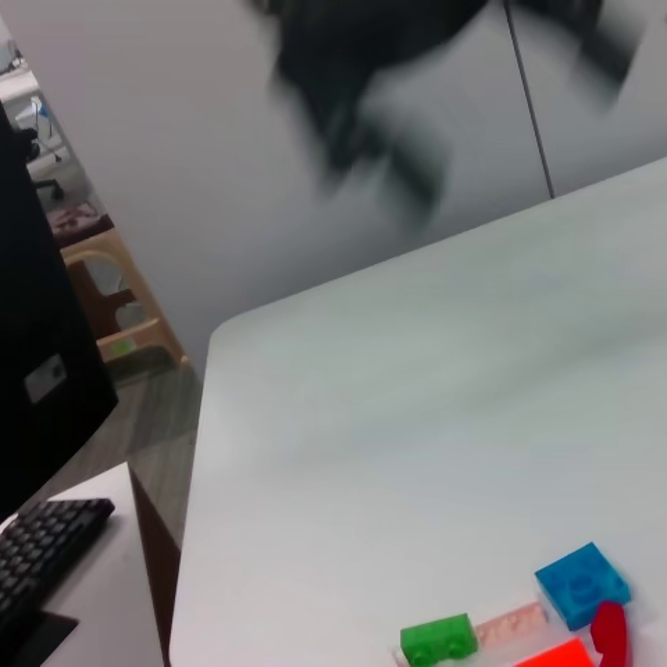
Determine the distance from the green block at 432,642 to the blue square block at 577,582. 70 mm
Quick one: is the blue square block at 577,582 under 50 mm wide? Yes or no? yes
